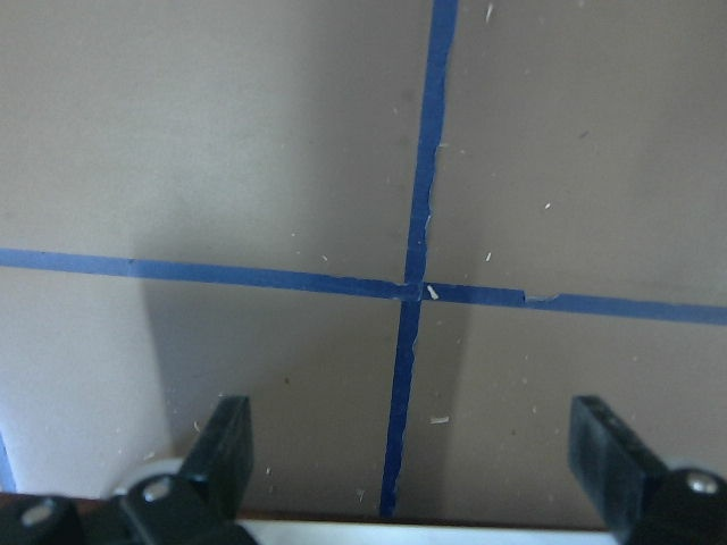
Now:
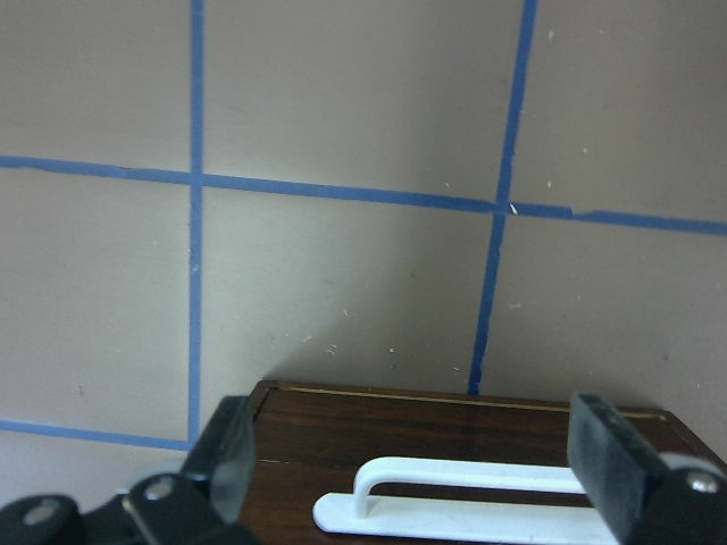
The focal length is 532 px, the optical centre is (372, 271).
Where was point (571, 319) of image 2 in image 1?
[522, 437]
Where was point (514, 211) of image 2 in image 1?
[433, 296]
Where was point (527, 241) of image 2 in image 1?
[455, 337]
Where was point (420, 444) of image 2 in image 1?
out of view
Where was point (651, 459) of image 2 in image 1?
on the gripper
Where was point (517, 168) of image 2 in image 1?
[436, 234]
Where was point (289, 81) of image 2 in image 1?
[48, 98]
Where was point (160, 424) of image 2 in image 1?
out of view
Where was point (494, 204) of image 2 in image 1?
[402, 287]
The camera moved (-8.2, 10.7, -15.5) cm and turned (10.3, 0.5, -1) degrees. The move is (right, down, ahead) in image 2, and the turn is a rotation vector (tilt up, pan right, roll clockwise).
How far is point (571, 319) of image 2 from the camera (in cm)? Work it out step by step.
Same point in image 1: (522, 437)
Lens distortion: small
Without the rotation = (522, 437) rotated by (-10.3, -0.5, 1) degrees = (524, 552)
Disparity in y = 552 − 319 = 233 px
Pixels from centre = 552 − 271 = 281 px
Depth = (focal length × move down − pixels from centre × move ahead) ÷ disparity = (532 × 10.7 − 281 × (-15.5)) ÷ 233 = (5692.4 − (-4355.5)) ÷ 233 = 10047.9 ÷ 233 = 43.1 cm
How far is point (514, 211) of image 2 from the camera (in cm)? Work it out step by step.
Same point in image 1: (433, 296)
Lens distortion: small
Without the rotation = (433, 296) rotated by (-10.3, -0.5, 1) degrees = (428, 395)
Disparity in y = 395 − 211 = 184 px
Pixels from centre = 395 − 271 = 124 px
Depth = (focal length × move down − pixels from centre × move ahead) ÷ disparity = (532 × 10.7 − 124 × (-15.5)) ÷ 184 = (5692.4 − (-1922)) ÷ 184 = 7614.4 ÷ 184 = 41.4 cm
